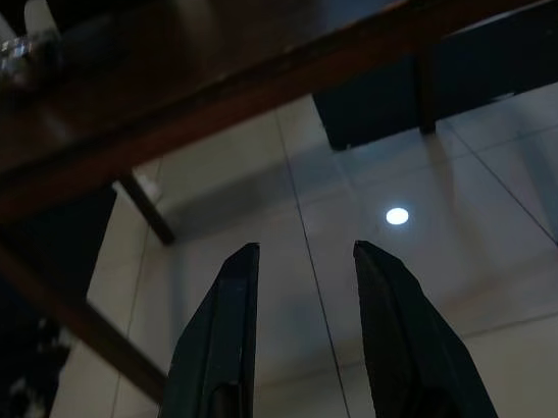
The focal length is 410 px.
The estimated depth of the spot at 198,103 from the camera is 43.6 cm.
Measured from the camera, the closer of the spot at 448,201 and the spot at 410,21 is the spot at 410,21.
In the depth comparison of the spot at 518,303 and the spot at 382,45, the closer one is the spot at 382,45.
